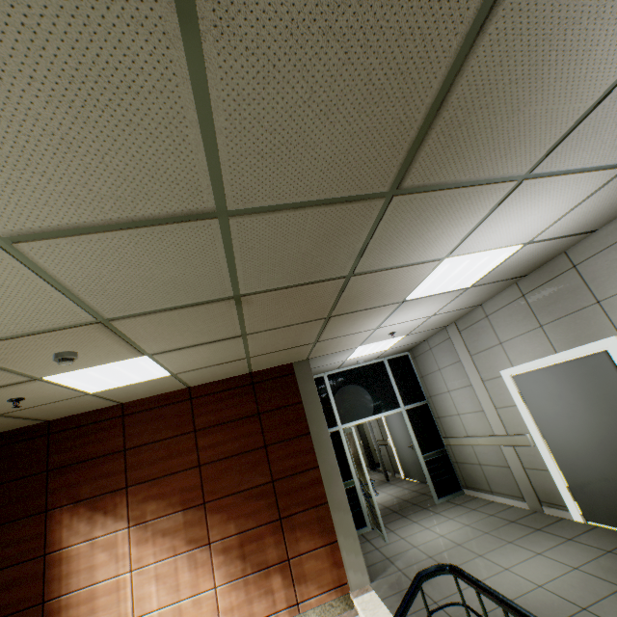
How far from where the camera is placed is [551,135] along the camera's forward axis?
1769mm

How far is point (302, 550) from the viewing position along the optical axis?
14.4 feet

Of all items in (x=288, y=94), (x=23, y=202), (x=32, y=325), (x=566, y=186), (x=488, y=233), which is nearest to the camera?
(x=288, y=94)

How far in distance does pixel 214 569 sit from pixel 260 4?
5.60 metres

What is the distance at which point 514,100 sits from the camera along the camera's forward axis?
57.8 inches

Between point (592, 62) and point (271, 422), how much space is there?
5030 mm

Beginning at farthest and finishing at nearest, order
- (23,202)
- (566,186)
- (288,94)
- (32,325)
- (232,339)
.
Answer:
(232,339), (566,186), (32,325), (23,202), (288,94)

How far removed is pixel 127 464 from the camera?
451 centimetres

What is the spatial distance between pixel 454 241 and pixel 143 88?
2.49m

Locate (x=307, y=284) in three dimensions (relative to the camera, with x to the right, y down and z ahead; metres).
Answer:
(-0.01, -0.21, 2.71)

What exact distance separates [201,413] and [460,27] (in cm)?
517

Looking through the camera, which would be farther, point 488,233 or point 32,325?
point 488,233

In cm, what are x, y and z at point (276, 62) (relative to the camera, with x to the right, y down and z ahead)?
(-11, -84, 105)

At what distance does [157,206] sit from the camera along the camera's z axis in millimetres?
1474

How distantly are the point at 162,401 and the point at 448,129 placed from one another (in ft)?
16.8

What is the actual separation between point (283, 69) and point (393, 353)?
7103 millimetres

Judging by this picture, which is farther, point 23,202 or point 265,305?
point 265,305

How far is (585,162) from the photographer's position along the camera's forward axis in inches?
83.4

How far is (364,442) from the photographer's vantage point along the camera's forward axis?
42.5 feet

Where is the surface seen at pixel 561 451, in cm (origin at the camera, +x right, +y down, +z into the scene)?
(359, 203, 438)

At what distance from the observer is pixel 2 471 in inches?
169

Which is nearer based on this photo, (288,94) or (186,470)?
(288,94)

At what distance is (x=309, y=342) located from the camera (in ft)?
14.8
